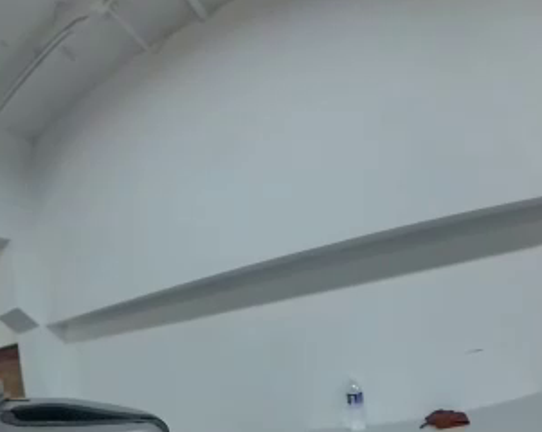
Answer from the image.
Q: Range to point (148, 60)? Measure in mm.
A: 1498 mm
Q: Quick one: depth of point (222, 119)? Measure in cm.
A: 122.5 cm
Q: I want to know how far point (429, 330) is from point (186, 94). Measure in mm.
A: 1435 mm
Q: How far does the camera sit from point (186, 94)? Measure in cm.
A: 132.5 cm
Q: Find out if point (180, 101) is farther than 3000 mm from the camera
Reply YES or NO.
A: NO
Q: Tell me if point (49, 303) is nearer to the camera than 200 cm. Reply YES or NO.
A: YES
